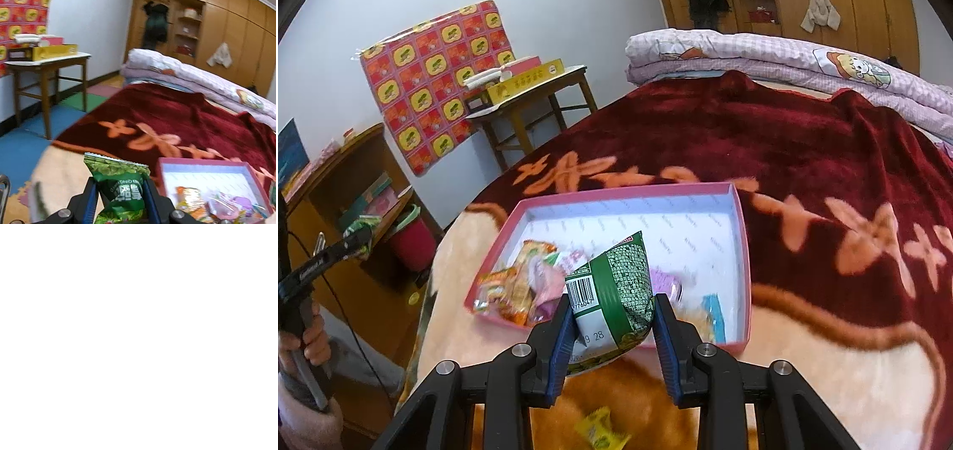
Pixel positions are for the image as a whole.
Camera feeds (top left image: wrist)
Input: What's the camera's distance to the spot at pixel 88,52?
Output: 2.103 m
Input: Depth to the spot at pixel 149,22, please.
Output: 2.955 m
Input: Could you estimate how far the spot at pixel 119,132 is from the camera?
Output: 0.433 m
